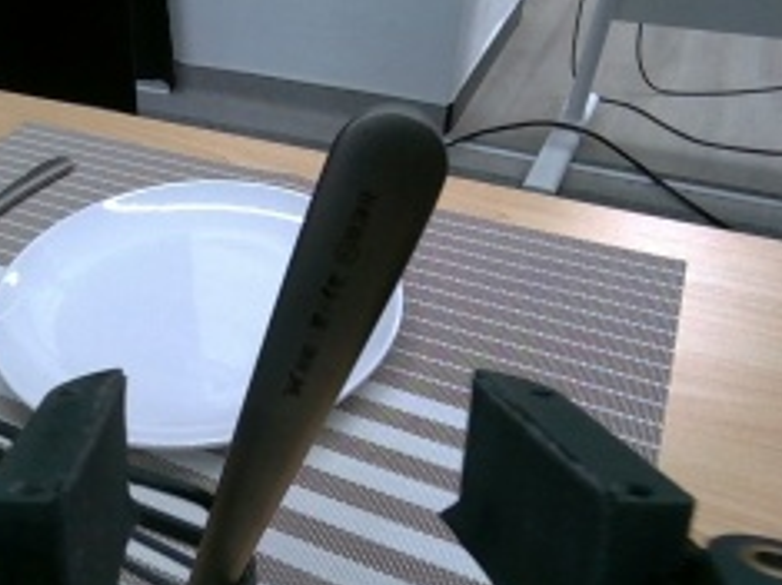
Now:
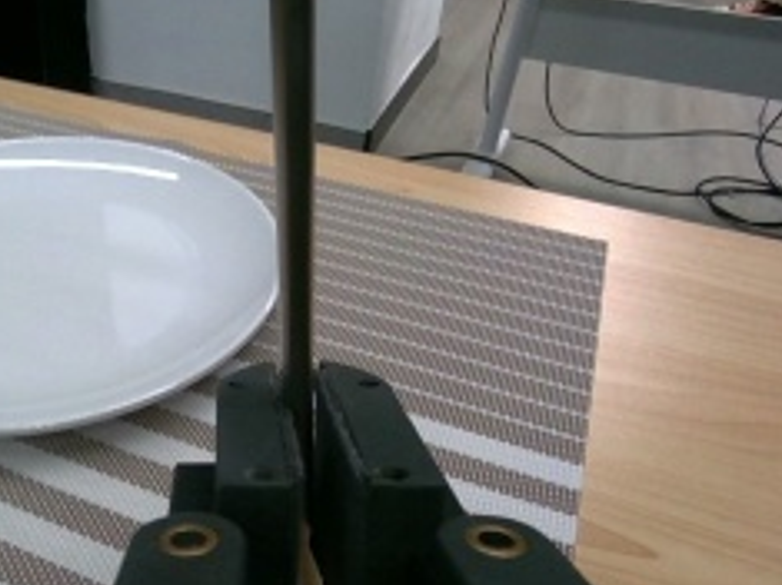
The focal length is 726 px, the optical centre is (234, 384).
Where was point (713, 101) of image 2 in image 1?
out of view
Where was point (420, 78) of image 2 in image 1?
[503, 43]
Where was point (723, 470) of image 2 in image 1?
[779, 471]
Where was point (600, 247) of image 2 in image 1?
[679, 267]
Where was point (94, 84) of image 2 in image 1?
[178, 69]
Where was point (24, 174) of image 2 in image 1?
[174, 216]
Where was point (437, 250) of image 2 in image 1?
[531, 275]
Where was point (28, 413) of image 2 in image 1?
[215, 431]
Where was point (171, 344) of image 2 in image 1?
hidden
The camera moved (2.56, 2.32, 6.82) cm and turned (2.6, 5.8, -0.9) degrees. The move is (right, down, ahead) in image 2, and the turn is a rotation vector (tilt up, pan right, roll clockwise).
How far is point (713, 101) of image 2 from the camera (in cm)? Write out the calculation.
In image 1: out of view, so can't triangulate
Estimated depth ≈ 203.0 cm
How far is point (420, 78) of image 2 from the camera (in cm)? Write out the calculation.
In image 1: (503, 43)
Lens distortion: small
With the camera's turn undone = (503, 43) rotated by (-2.6, -5.8, 0.9) degrees = (423, 96)
Disparity in y = 96 - 78 = 18 px
Pixels from centre = 96 - 384 = -288 px
Depth = (focal length * move down - pixels from centre * move ahead) / disparity = (726 * 2.32 - (-288) * 6.82) / 18 = (1684.32 - (-1964.16)) / 18 = 3648.48 / 18 = 202.7 cm
